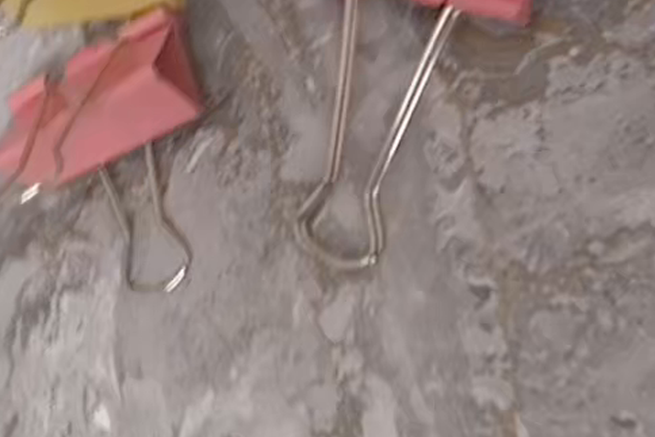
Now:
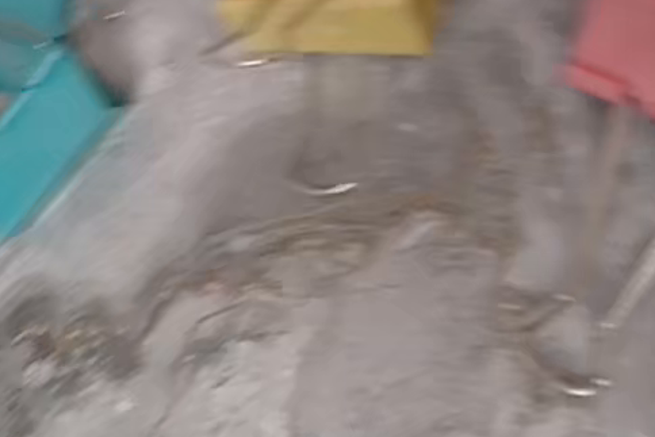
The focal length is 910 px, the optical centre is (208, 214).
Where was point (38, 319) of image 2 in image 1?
out of view
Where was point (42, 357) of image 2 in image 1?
out of view
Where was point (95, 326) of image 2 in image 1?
out of view
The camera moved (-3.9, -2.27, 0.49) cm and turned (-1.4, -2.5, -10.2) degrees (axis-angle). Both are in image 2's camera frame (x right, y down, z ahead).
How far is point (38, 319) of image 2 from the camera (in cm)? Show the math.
Match in image 1: out of view, so can't triangulate
Depth ≈ 27.4 cm
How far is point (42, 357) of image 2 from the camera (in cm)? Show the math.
Match in image 1: out of view, so can't triangulate
Depth ≈ 27.1 cm
